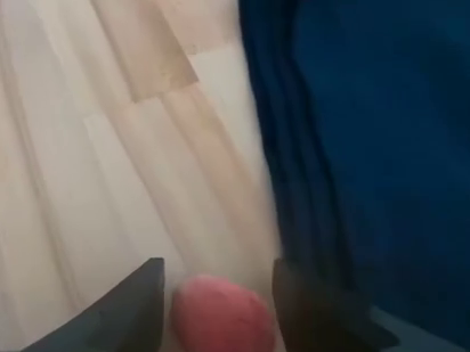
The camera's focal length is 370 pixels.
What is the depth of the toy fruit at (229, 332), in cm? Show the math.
Real size ≈ 2.6 cm
Edges: (172, 324), (275, 339)
Size in pixels = √((275 − 172)² + (339 − 324)²) = 104 px
Distance from the camera = focal length × real size / size in pixels = 370 × 2.6 / 104 = 9.2 cm
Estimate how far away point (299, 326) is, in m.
0.09
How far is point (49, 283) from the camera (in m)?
0.10
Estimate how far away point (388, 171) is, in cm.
11.0
